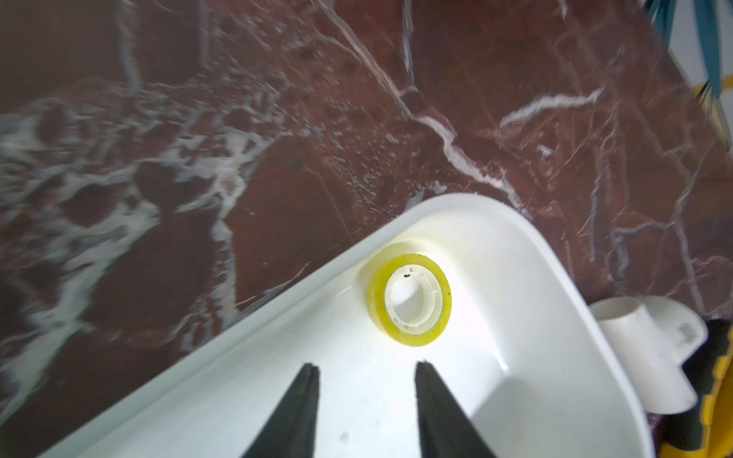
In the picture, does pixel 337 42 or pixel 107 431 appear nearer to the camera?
pixel 107 431

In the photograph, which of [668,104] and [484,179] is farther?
[668,104]

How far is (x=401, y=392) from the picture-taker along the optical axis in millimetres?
153

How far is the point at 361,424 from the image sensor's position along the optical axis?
0.476ft

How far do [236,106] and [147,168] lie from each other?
6.0 centimetres

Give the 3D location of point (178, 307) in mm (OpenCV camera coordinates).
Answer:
(-100, 40, 137)

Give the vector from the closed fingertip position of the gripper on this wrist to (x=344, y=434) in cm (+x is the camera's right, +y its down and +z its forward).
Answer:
(-1.1, 5.7, 4.7)

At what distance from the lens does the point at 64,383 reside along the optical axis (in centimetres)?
12.2

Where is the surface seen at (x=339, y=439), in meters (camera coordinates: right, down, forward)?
(-0.014, 0.109, 0.141)

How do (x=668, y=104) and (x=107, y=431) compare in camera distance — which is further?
(x=668, y=104)

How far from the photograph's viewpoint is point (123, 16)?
154 millimetres

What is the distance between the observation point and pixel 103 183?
0.454 ft

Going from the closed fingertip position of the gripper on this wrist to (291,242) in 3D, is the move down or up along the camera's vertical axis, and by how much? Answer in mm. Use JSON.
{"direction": "up", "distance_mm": 42}

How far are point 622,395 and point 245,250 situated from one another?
0.651ft

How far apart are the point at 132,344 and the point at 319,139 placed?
0.482ft

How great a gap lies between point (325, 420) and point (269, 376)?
3.8 centimetres

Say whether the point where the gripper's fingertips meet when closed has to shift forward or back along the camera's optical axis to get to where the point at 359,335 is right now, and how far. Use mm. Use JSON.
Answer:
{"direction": "forward", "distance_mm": 57}

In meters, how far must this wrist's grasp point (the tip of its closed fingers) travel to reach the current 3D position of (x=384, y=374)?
0.066

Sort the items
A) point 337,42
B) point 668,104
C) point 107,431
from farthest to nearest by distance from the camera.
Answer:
point 668,104 > point 337,42 > point 107,431

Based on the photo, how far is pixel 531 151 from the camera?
21.1 centimetres

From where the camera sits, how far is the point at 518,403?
16.5 cm

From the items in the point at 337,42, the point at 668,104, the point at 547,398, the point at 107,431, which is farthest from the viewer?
the point at 668,104

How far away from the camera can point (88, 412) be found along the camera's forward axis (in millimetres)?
122

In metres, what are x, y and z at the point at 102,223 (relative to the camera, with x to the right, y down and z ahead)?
(-0.139, -0.002, 0.135)

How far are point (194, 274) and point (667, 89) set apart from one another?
45.5 centimetres

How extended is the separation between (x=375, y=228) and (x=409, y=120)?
0.081 meters

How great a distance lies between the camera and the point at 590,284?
204 mm
